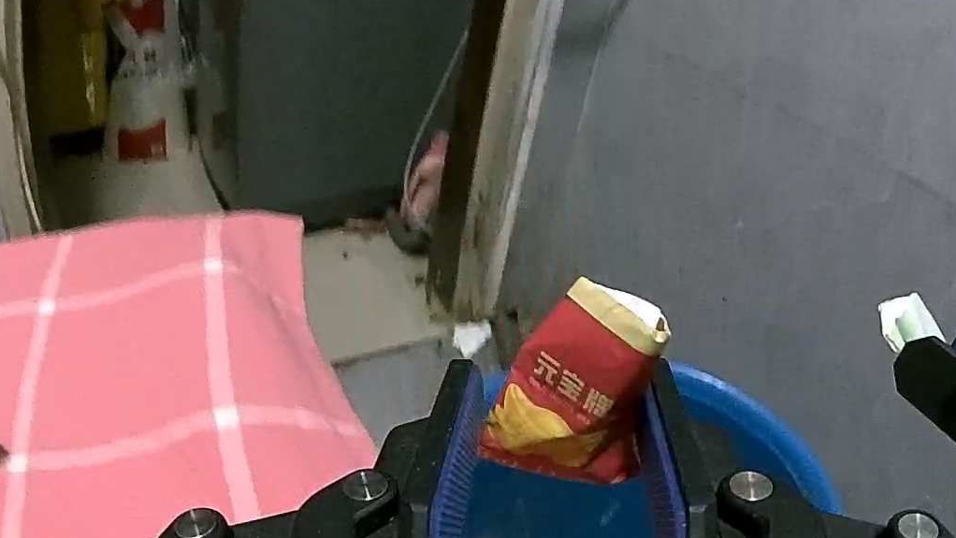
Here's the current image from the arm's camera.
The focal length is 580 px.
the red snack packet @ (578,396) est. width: 26 millimeters
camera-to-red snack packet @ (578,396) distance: 107 millimeters
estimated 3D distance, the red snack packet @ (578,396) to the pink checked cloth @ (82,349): 250 millimeters
